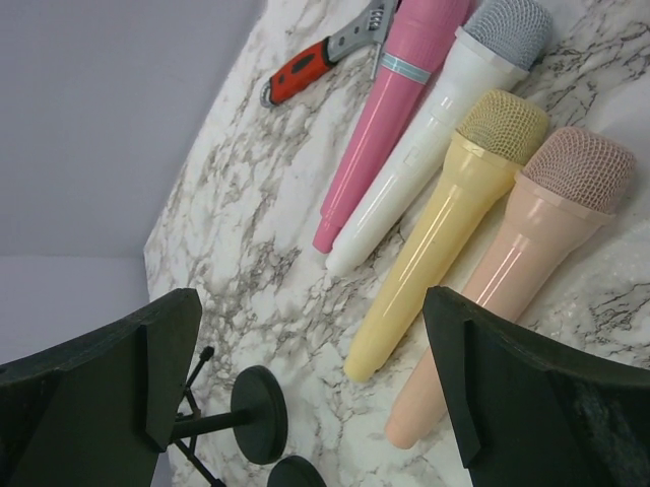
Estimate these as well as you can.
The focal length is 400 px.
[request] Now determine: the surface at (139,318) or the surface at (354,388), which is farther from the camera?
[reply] surface at (354,388)
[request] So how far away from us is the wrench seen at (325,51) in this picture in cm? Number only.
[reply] 39
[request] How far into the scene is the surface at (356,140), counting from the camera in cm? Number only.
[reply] 32
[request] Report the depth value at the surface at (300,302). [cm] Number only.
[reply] 43
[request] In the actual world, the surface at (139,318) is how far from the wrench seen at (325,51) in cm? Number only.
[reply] 35
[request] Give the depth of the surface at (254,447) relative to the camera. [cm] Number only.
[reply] 46
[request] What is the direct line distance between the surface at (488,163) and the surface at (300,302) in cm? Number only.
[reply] 26
